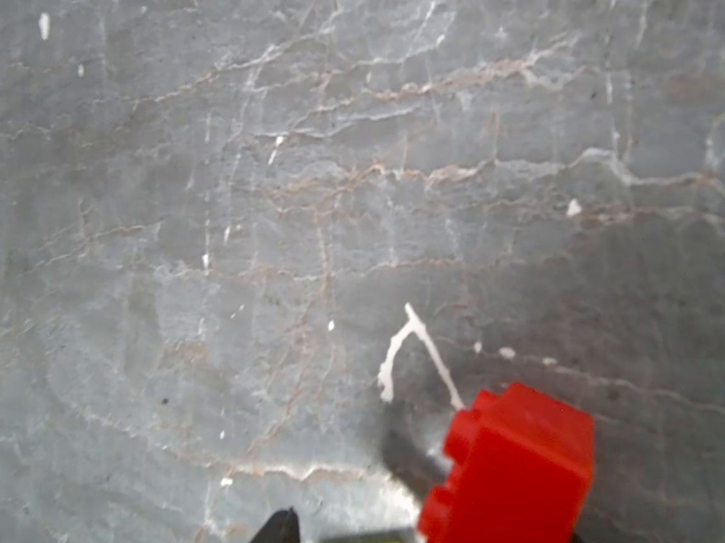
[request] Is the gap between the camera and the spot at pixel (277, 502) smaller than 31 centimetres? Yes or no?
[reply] yes
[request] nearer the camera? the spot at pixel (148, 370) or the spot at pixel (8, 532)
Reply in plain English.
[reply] The spot at pixel (148, 370) is nearer the lens.
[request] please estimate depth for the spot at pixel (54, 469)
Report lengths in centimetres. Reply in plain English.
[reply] Roughly 19.6 centimetres.
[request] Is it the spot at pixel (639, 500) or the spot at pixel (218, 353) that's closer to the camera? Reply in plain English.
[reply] The spot at pixel (639, 500), by the look of it.
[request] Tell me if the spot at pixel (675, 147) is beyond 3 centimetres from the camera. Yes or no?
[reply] yes
